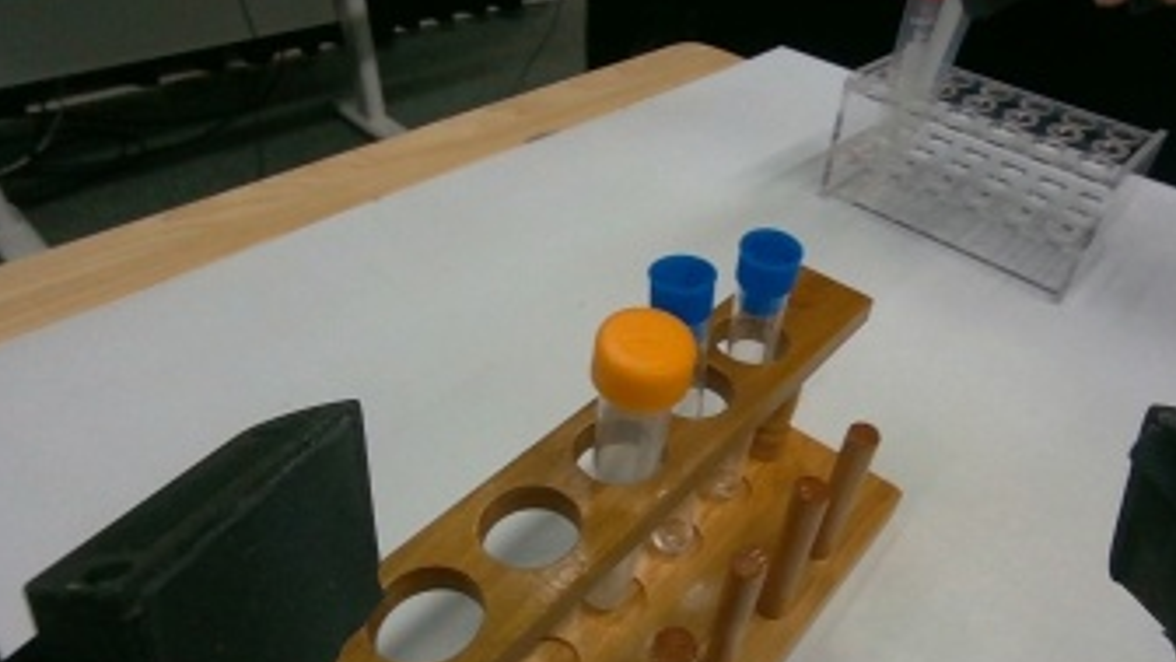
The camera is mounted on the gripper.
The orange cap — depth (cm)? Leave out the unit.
15.2
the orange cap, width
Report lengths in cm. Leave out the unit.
2.1
